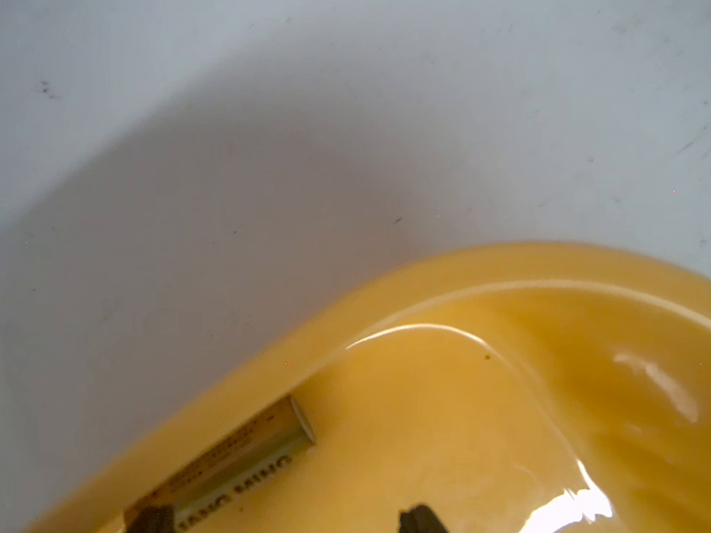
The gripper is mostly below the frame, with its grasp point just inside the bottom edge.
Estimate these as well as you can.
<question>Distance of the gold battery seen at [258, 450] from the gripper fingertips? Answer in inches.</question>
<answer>Approx. 0.8 inches</answer>
